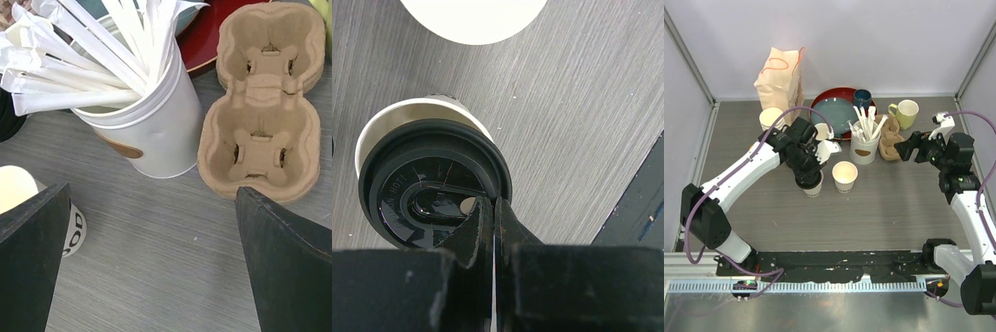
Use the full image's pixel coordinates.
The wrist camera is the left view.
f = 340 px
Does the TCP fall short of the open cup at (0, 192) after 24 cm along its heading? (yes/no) no
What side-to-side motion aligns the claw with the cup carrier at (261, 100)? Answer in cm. right: 10.0 cm
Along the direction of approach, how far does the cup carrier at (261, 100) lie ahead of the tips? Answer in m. roughly 0.163 m
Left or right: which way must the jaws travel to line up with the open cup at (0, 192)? left
